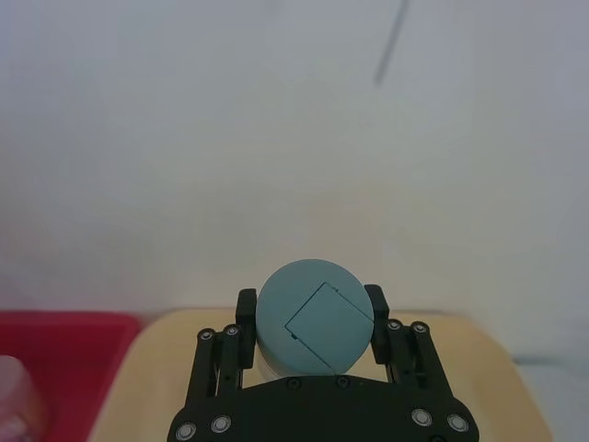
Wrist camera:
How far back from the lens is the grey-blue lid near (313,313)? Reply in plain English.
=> The depth is 14.4 cm.
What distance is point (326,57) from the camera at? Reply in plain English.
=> Approximately 23.5 cm.
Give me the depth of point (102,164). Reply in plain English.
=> 28.0 cm from the camera.
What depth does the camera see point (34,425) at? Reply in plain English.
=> That's 32.0 cm.
